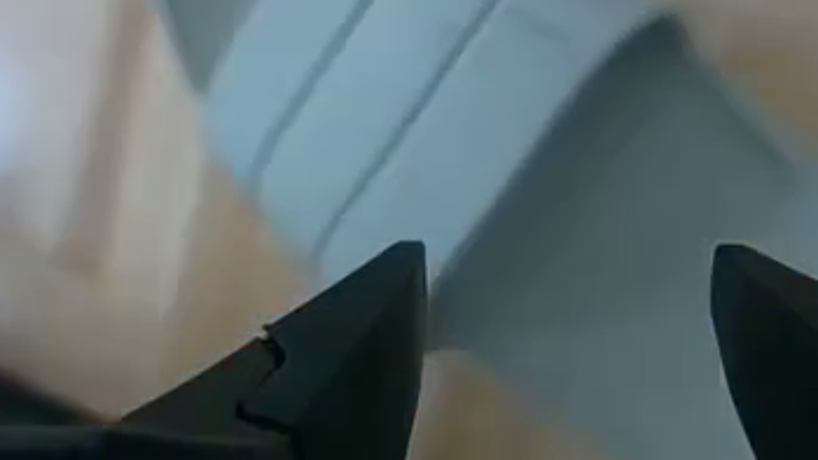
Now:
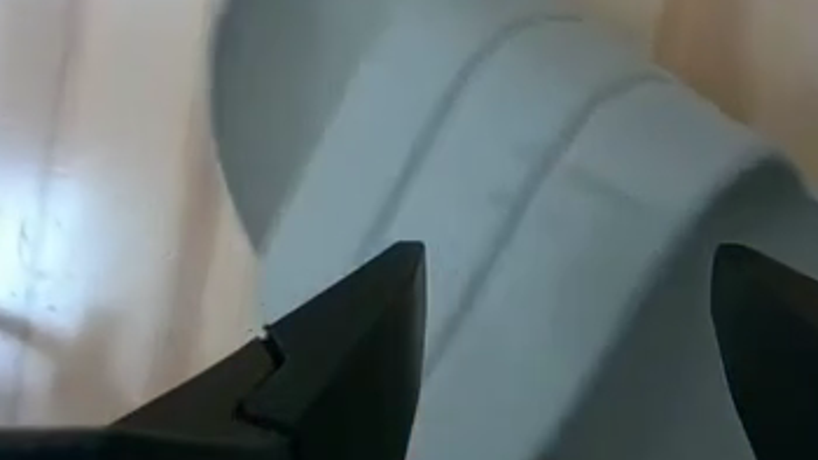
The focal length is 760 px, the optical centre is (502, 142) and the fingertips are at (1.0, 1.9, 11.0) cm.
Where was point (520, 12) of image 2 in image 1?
out of view
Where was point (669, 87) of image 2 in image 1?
out of view
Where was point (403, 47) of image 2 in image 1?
out of view
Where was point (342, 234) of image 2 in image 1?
[286, 72]
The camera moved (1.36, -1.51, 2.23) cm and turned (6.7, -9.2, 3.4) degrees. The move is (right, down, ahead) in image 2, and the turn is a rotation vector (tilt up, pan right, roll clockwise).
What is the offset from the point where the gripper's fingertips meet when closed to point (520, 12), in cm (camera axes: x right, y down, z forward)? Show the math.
Same point in image 1: out of view, so can't triangulate
Estimated depth ≈ 15.9 cm
Right of the camera = (x − centre x) × depth ÷ focal length = (520 − 502) × 15.9 ÷ 760 = 0.4 cm
Down from the camera = (y − centre y) × depth ÷ focal length = (12 − 142) × 15.9 ÷ 760 = -2.7 cm
Offset = (right, down, depth) − fingertips = (0.4, -2.7, 15.9) − (1.0, 1.9, 11.0) = (-0.6, -4.6, 4.9) cm
Between the fingers? no
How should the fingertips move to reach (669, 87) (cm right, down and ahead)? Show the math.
Same point in image 1: out of view, so can't triangulate
Estimated depth ≈ 14.8 cm
Right of the camera = (x − centre x) × depth ÷ focal length = (669 − 502) × 14.8 ÷ 760 = 3.3 cm
Down from the camera = (y − centre y) × depth ÷ focal length = (87 − 142) × 14.8 ÷ 760 = -1.1 cm
Offset = (right, down, depth) − fingertips = (3.3, -1.1, 14.8) − (1.0, 1.9, 11.0) = (2.3, -3.0, 3.8) cm
Between the fingers? no
